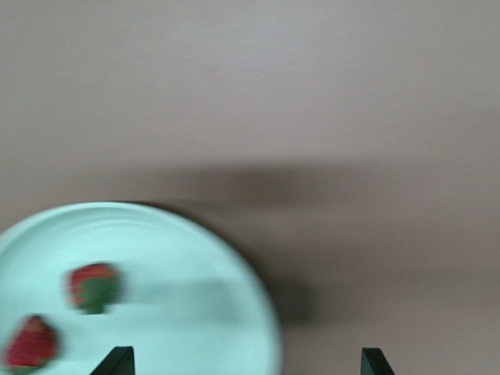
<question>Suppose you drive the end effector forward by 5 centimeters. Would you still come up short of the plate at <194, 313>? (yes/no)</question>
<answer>Yes</answer>
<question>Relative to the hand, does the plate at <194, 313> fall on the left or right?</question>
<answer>Left</answer>
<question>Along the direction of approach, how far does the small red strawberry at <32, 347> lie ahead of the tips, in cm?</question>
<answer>8.1 centimeters</answer>
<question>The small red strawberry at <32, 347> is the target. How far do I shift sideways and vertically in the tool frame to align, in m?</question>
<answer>0.148 meters to the left / 0.034 meters down</answer>
